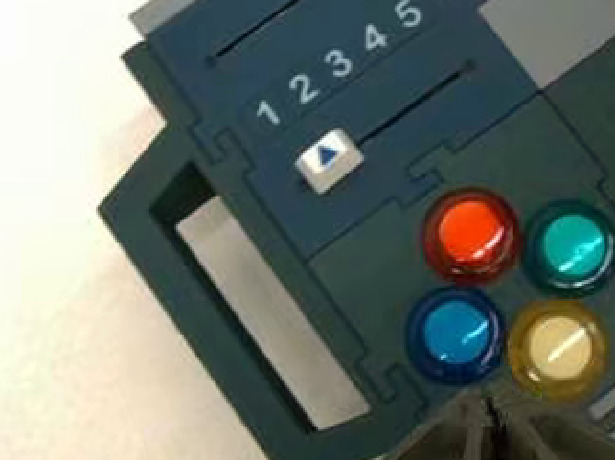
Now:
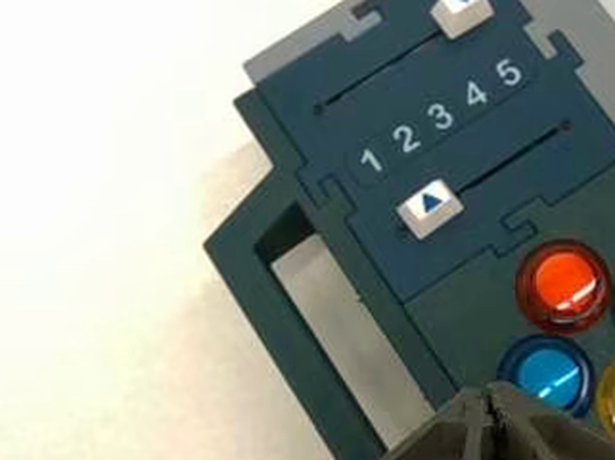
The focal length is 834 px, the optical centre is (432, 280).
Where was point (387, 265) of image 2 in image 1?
[289, 222]
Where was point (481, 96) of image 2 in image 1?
[380, 40]
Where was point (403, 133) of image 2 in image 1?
[300, 82]
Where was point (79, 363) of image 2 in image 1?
out of view
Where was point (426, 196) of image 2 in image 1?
[322, 148]
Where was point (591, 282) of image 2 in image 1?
[498, 231]
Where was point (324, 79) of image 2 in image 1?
[216, 29]
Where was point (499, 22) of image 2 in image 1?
out of view
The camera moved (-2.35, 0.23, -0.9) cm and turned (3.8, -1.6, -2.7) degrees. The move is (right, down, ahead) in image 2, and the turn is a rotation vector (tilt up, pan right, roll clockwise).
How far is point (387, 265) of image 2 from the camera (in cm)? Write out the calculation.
Same point in image 1: (289, 222)
Lens distortion: small
Corrected for the turn = (289, 222) rotated by (-3.8, 1.6, 2.7) degrees = (315, 271)
Parallax in x = 315 − 387 = -72 px
Pixels from centre = 315 − 432 = -117 px
Depth = (focal length × move right − pixels from centre × move ahead) ÷ parallax = (834 × (-2.35) − (-117) × (-0.9)) ÷ (-72) = (-1959.9 − 105.3) ÷ (-72) = -2065.2 ÷ (-72) = 28.7 cm
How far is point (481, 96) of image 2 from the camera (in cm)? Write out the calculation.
Same point in image 1: (380, 40)
Lens distortion: small
Corrected for the turn = (380, 40) rotated by (-3.8, 1.6, 2.7) degrees = (414, 97)
Parallax in x = 414 − 481 = -67 px
Pixels from centre = 414 − 432 = -18 px
Depth = (focal length × move right − pixels from centre × move ahead) ÷ parallax = (834 × (-2.35) − (-18) × (-0.9)) ÷ (-67) = (-1959.9 − 16.2) ÷ (-67) = -1976.1 ÷ (-67) = 29.5 cm
